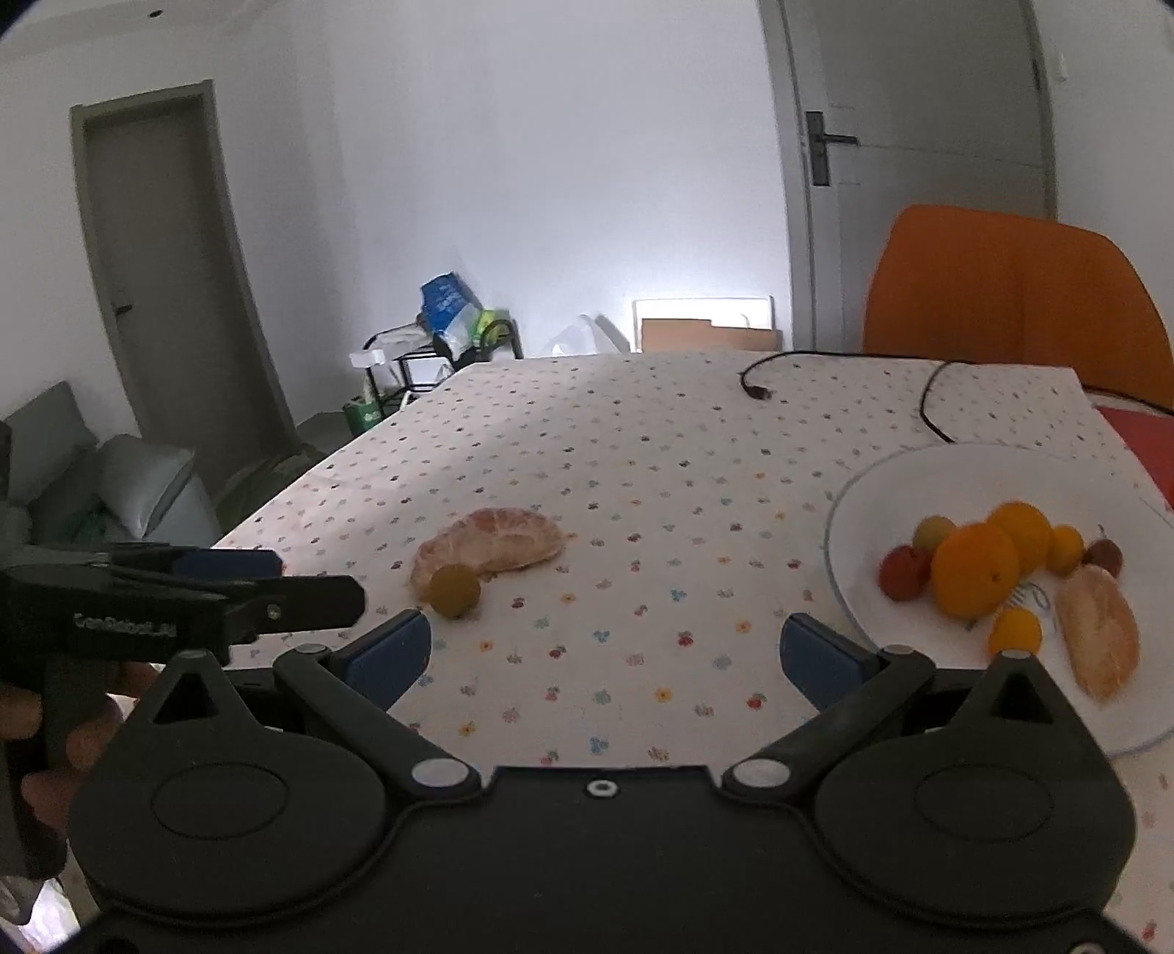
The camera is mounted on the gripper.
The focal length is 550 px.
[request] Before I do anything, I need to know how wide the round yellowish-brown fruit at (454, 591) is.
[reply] approximately 0.028m
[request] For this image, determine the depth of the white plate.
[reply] approximately 0.255m
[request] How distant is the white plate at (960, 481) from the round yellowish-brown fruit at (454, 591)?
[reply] approximately 0.274m
